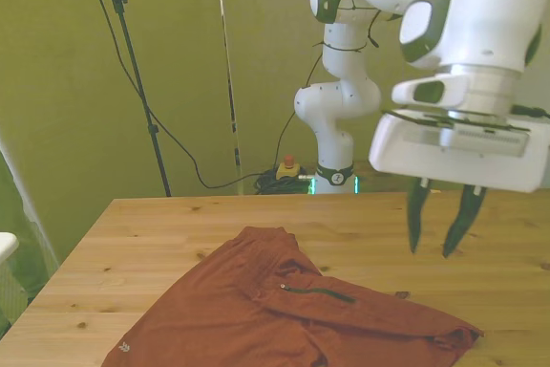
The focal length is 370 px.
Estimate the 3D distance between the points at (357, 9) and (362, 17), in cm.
2.6
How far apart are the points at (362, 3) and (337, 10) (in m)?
0.051
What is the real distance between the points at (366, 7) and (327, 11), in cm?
7.8
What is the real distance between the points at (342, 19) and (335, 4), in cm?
4.4
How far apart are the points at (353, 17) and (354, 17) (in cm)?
0.2
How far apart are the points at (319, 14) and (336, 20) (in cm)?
3.9
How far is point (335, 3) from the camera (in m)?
0.747
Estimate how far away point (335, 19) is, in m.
0.785
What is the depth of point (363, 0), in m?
0.749
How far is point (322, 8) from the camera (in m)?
0.763
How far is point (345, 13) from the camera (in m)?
0.771
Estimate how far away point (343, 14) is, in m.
0.773
